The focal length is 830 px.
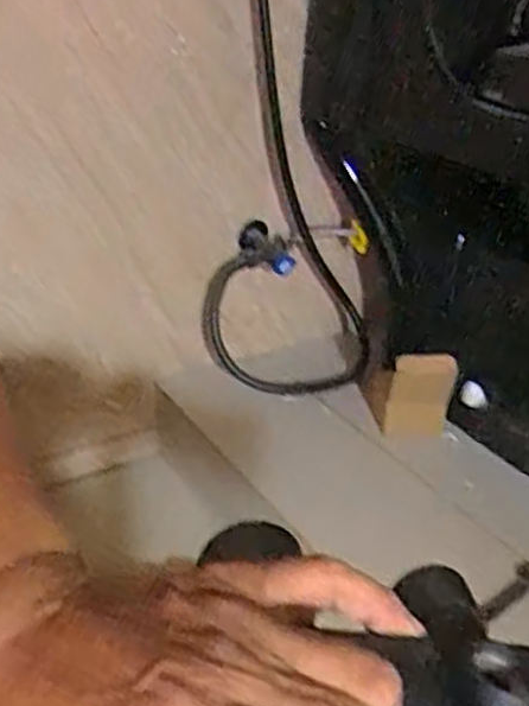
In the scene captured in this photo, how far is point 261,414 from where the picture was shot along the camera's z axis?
3.564ft

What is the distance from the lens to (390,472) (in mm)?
1029

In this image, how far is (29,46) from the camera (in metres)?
0.859

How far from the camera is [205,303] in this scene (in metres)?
1.085

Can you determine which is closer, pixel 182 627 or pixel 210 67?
pixel 182 627

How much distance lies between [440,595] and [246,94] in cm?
78.3

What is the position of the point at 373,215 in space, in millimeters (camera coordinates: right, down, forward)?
(142, -179, 1067)

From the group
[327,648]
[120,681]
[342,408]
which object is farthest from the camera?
[342,408]

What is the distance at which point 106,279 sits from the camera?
1010 mm

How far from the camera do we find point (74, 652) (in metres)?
0.242

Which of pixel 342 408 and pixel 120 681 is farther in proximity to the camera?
pixel 342 408

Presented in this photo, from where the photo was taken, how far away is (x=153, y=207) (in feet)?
3.252

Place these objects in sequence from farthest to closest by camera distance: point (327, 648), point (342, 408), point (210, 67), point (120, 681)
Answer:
point (342, 408), point (210, 67), point (327, 648), point (120, 681)

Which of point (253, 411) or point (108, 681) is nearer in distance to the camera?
point (108, 681)

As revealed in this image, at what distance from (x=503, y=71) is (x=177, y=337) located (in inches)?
21.10

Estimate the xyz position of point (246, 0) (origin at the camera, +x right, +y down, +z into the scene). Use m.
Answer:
(-0.021, -0.416, 0.940)

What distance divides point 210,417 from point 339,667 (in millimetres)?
843

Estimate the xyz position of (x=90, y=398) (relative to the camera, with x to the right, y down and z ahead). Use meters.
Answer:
(-0.221, 0.056, 1.057)

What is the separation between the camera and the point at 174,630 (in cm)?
24.8

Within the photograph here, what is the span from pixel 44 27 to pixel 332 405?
562 mm

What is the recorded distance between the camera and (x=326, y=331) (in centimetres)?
117.8

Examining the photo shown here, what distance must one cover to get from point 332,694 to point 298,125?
0.949 m

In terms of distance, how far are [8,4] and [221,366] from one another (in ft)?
1.686
